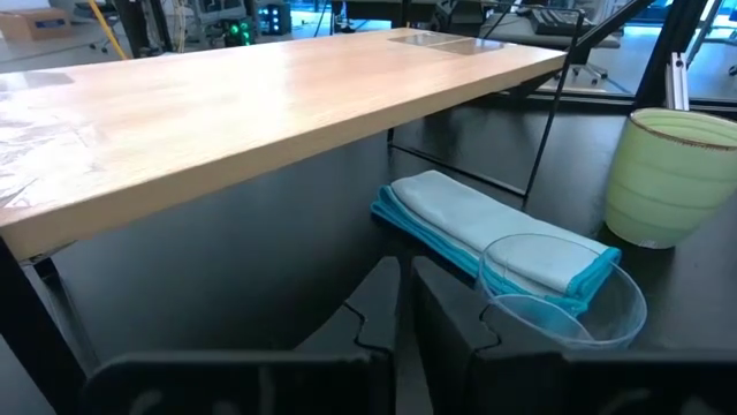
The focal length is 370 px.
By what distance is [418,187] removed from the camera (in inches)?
15.13

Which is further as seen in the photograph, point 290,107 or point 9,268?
point 290,107

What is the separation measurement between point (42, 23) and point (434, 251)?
5.936 meters

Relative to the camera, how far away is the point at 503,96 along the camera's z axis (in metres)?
0.709

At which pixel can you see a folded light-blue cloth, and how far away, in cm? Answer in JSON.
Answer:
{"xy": [484, 231], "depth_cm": 32.7}

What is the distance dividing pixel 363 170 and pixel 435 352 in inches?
15.12

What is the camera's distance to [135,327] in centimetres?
25.0

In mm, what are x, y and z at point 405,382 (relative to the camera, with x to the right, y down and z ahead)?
(20, 101, 220)

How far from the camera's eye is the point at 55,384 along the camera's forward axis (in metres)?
0.114

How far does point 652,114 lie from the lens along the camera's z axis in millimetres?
332

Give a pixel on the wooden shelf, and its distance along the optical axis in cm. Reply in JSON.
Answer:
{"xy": [230, 104], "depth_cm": 18.7}

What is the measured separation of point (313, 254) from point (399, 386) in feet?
0.453

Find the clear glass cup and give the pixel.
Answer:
(563, 287)

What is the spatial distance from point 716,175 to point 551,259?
0.457 feet

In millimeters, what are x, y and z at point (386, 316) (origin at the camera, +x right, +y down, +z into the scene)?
(3, 20, 69)

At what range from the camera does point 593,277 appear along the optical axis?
10.67 inches

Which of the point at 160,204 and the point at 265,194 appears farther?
the point at 265,194

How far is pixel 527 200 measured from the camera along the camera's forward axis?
0.399 meters

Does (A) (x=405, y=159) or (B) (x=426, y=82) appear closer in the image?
(B) (x=426, y=82)

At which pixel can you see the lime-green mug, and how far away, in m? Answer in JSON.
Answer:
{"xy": [667, 173], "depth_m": 0.293}

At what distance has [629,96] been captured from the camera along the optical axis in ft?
2.275
